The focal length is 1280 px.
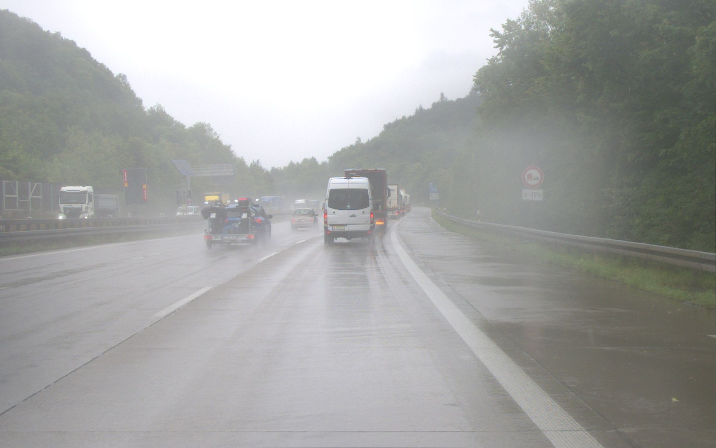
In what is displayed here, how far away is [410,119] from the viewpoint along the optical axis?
44669mm

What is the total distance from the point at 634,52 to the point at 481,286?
960 cm

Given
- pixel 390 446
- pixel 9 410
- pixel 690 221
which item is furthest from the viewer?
pixel 690 221

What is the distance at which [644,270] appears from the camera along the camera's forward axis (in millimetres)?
25040

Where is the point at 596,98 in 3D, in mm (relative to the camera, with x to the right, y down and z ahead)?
(8251, -4106, 43842)

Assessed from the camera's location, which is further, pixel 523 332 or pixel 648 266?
pixel 523 332

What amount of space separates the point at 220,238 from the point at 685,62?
16452 mm

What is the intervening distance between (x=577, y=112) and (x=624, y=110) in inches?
379

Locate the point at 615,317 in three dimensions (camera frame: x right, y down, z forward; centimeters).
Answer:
(892, 336, 4388)

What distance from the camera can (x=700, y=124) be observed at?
35.9m

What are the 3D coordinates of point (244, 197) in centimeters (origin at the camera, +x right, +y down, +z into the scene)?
(-391, -75, 4472)

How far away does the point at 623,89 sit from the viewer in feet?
144

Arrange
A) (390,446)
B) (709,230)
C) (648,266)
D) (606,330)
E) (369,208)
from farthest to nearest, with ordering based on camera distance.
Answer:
(369,208)
(606,330)
(709,230)
(648,266)
(390,446)

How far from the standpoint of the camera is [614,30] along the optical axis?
39153 mm

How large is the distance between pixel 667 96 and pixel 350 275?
48.5ft

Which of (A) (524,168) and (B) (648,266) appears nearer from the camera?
(B) (648,266)

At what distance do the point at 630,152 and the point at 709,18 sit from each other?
9.79 m

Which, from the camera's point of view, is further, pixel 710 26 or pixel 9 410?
pixel 710 26

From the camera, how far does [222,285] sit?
23.1 meters

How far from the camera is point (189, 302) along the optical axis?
19255 millimetres

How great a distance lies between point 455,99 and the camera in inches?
1747

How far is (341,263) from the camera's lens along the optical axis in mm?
48568

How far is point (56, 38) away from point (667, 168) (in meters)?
21.5
